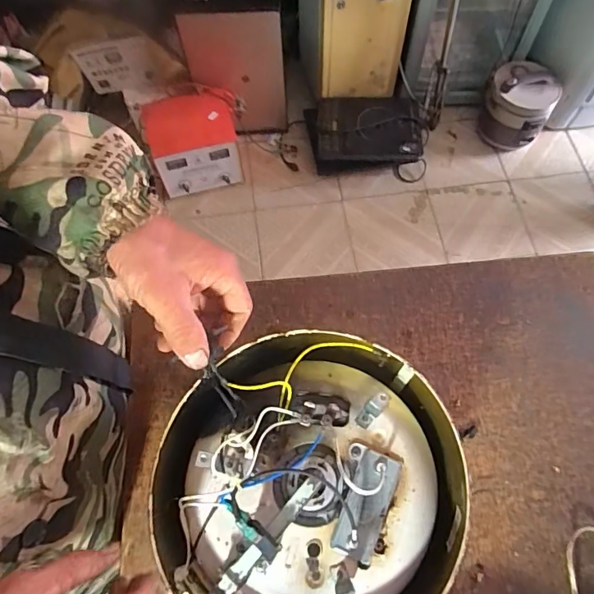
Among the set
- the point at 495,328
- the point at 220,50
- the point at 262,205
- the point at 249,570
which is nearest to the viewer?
the point at 249,570

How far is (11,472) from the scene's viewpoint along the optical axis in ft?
1.067

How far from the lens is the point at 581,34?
53.08 inches

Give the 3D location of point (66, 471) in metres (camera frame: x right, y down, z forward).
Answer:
(-0.180, 0.137, 0.380)

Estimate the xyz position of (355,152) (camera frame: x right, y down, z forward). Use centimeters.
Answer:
(18.9, -45.9, 149.1)

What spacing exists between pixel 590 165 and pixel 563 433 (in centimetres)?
138.3

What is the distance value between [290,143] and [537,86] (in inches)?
30.97

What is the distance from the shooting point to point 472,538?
1.542 feet

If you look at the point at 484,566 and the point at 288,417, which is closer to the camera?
the point at 288,417

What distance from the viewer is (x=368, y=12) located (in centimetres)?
131.6

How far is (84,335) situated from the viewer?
0.405 m

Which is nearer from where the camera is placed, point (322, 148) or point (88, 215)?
point (88, 215)

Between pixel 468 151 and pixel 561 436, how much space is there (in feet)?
4.255

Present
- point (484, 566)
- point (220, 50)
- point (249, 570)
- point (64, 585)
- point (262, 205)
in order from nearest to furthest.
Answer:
point (64, 585) → point (249, 570) → point (484, 566) → point (220, 50) → point (262, 205)

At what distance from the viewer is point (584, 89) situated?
1430 millimetres

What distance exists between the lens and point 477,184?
5.059 feet

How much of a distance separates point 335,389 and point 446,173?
1.328m

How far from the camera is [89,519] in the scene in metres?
0.409

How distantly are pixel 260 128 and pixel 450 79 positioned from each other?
2.263ft

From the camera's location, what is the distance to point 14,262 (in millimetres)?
371

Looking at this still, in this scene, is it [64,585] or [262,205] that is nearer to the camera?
[64,585]

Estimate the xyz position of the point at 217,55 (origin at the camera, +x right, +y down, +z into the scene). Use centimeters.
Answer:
(-22.3, -68.5, 135.6)

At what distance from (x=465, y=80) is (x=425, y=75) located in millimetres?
158
